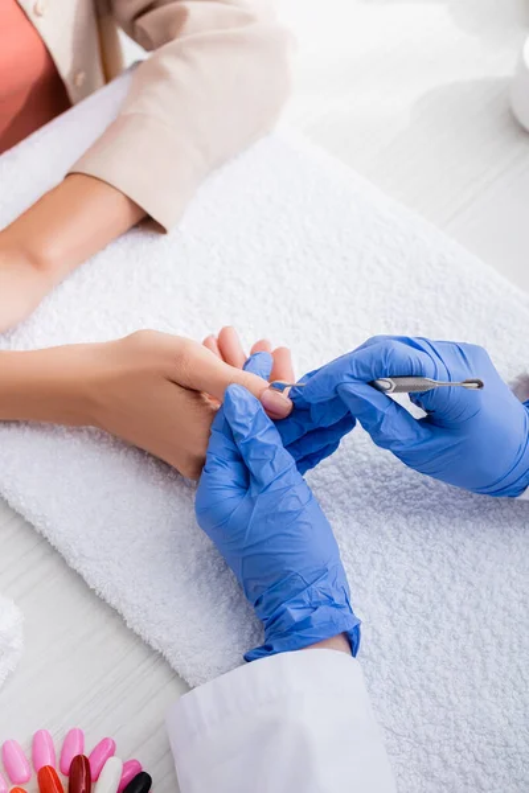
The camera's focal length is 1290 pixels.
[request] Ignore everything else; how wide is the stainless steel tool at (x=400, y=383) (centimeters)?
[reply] The stainless steel tool at (x=400, y=383): about 0.8 cm.
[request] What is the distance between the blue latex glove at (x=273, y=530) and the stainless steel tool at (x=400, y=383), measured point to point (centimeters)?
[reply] Around 11.7 cm, point to point.
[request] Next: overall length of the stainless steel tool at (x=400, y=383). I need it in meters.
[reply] Approximately 0.126 m.
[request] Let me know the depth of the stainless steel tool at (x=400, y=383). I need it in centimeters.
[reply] It's roughly 77.1 cm from the lens.
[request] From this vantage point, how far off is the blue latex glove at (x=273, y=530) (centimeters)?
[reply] Depth: 78.2 cm.
